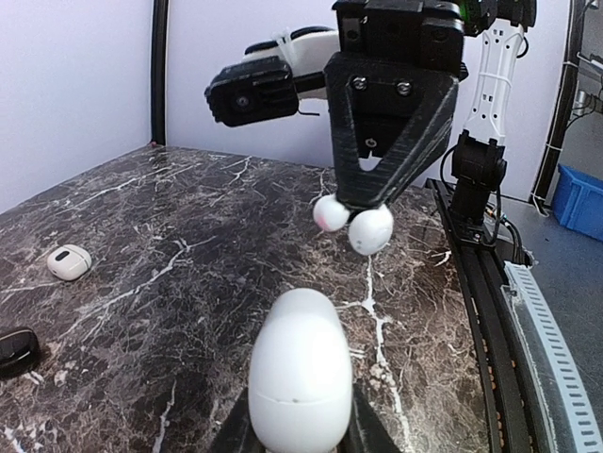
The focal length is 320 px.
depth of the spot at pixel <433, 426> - 8 inches
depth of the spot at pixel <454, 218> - 19 inches
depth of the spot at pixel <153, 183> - 21 inches
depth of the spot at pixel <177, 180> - 22 inches
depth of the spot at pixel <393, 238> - 17 inches
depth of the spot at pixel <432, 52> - 5 inches
